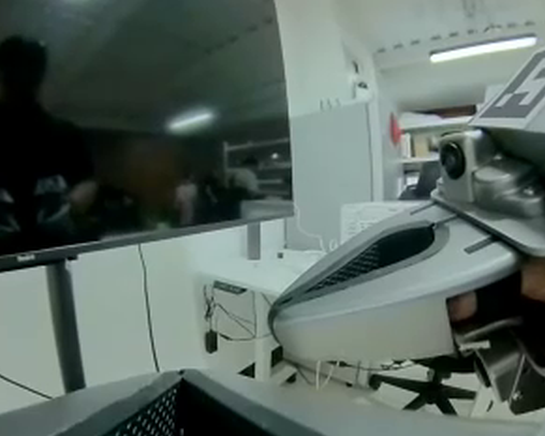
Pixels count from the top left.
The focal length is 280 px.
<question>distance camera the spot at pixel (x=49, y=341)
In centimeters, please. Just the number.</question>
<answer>63.4</answer>
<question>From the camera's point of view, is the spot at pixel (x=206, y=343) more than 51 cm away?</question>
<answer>Yep.</answer>
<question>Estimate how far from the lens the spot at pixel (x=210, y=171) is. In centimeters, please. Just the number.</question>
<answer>51.1</answer>
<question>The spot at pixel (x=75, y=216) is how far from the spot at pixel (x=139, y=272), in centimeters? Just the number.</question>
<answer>64.6</answer>
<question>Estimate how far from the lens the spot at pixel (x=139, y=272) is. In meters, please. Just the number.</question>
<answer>0.893</answer>
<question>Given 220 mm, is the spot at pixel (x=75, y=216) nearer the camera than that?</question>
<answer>Nope.</answer>
